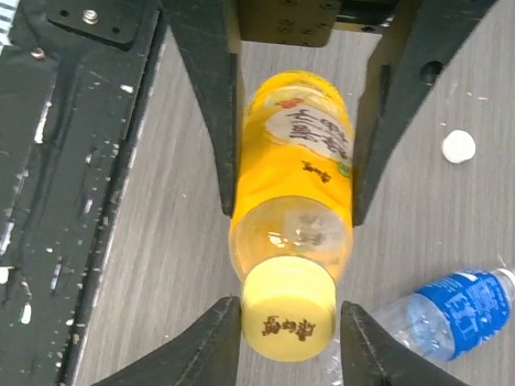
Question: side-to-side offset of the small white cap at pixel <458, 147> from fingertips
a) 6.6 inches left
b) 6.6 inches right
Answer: b) 6.6 inches right

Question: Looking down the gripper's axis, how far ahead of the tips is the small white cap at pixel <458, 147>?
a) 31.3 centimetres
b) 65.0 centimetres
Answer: a) 31.3 centimetres

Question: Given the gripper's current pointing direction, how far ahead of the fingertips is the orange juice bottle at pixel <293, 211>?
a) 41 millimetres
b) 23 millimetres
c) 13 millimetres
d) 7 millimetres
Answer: a) 41 millimetres

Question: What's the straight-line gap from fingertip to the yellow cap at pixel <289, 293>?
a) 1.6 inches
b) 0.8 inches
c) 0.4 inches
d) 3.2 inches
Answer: c) 0.4 inches

